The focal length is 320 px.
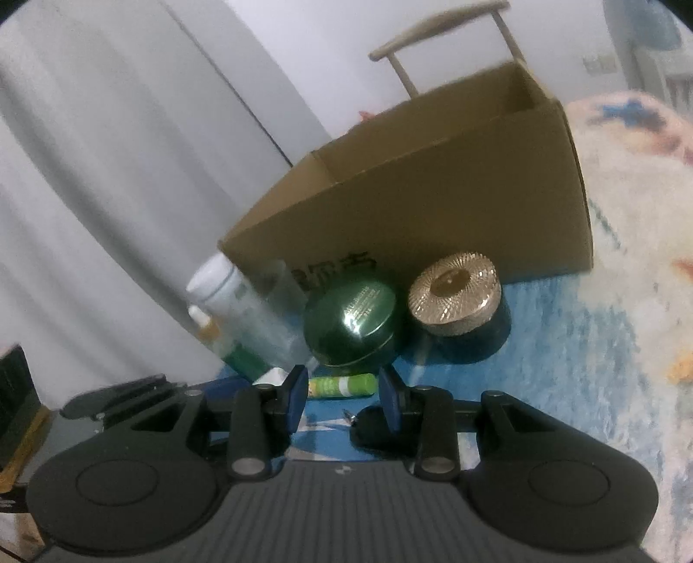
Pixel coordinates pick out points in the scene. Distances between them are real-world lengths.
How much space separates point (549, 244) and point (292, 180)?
0.32 m

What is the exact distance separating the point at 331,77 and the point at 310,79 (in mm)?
144

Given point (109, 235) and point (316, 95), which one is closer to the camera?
point (109, 235)

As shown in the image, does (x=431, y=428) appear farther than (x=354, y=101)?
No

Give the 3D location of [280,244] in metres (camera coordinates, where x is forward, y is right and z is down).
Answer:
(0.265, -0.053, -0.043)

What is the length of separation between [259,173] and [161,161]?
44.6 cm

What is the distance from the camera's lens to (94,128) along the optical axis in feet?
2.54

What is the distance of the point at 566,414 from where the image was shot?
12.7cm

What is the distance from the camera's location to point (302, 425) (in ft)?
0.75

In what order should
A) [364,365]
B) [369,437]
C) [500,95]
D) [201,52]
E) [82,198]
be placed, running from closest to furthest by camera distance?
[369,437] → [364,365] → [500,95] → [82,198] → [201,52]

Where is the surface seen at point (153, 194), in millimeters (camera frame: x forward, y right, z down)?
(971, -681, -363)

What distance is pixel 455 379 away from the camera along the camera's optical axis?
186 millimetres

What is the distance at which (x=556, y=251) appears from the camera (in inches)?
6.74

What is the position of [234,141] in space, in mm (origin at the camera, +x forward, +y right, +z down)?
(1229, -474, -667)

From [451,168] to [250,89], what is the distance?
1.38 meters

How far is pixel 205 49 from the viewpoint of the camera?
3.415ft

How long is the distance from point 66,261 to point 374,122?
98.6 centimetres

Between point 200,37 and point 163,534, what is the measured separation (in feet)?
5.43

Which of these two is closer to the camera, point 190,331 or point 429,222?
point 429,222

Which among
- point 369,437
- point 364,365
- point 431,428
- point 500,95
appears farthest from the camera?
point 500,95

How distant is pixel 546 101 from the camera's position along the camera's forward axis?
12.4cm

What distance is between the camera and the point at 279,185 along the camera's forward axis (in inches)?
14.77

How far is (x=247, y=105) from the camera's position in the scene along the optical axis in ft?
4.06
